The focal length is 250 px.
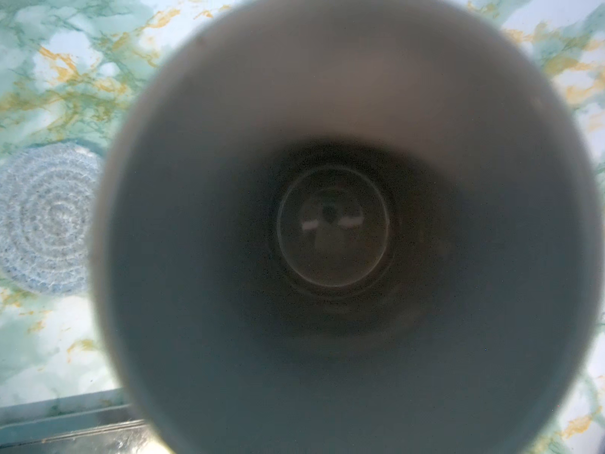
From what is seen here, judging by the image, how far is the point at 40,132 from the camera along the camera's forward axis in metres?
0.21

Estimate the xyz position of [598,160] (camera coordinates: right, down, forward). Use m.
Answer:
(0.236, -0.049, 0.174)

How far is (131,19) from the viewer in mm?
209

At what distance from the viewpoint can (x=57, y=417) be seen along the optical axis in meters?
0.21

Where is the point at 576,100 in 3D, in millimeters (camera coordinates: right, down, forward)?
(220, -96, 176)

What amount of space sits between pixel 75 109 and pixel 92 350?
16.9 cm

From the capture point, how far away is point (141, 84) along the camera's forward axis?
208mm

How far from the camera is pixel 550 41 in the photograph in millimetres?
178

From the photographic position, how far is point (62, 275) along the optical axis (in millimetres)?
203

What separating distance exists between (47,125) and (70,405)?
194 mm

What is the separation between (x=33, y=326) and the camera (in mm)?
212

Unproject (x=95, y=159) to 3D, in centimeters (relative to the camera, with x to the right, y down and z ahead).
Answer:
(-15.0, -4.7, 20.3)

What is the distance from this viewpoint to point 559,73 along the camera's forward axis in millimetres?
177

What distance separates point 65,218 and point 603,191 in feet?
1.34

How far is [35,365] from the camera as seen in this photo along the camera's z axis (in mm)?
211

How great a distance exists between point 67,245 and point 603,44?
1.442ft
